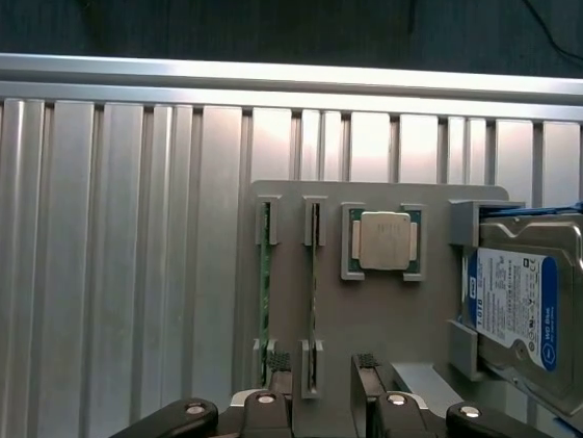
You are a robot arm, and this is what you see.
> Estimate the real-world distance between the hard drive located at 526,313 and the silver processor chip located at 386,241. Answer in cm. Tell me briefly.
Just about 10.7 cm.
> Depth of the silver processor chip located at 386,241 from the viewer, in cm? Tell me briefly.
About 30.5 cm.
> What distance separates point 325,157 from point 366,6, in cm? Tell me briefly.
About 106.1 cm, straight-line.
> Need the farther of point 325,157 and the hard drive located at 526,313 from the camera. Tell me briefly.
Looks like point 325,157.
> Can you tell how far point 366,6 is from the camera, in cm? Tell me briefly.
I'd say 119.5 cm.
